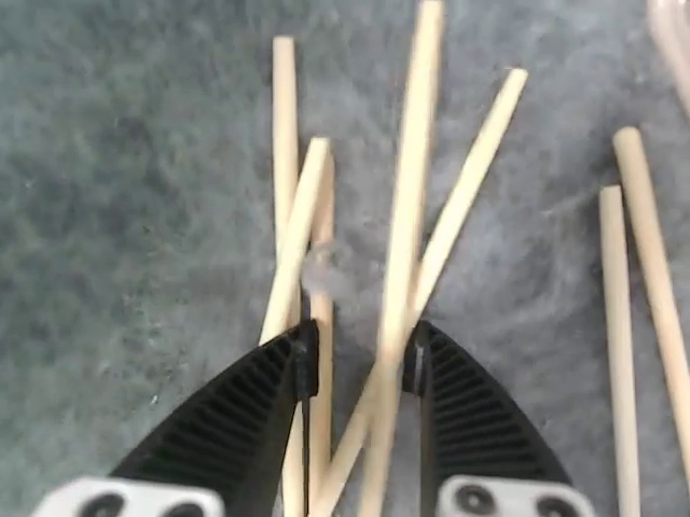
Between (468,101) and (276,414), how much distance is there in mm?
83

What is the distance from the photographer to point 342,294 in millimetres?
124

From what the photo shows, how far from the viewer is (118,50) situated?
0.106 m

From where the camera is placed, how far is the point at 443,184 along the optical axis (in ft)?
0.392

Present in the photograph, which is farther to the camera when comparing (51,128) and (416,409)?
(416,409)

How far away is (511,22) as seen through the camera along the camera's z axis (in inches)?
4.44

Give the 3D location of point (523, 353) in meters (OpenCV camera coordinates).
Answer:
(0.046, 0.026, 0.133)

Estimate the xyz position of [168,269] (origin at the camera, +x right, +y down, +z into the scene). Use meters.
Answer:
(-0.045, 0.003, 0.118)

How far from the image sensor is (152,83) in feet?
0.354

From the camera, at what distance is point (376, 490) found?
138 mm

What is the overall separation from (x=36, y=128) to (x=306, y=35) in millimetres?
63

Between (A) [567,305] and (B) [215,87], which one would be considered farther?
(A) [567,305]

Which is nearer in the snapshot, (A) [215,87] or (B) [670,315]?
(A) [215,87]

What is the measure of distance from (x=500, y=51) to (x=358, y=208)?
0.049m

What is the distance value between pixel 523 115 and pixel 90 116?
0.100m

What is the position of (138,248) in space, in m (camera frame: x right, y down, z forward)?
(-0.051, -0.003, 0.116)

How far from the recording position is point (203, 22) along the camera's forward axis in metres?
0.106

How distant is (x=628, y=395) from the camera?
0.139 metres

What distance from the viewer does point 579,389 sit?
5.42 inches

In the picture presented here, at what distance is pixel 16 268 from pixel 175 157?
4.6 cm

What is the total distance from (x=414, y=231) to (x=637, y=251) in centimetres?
6.0
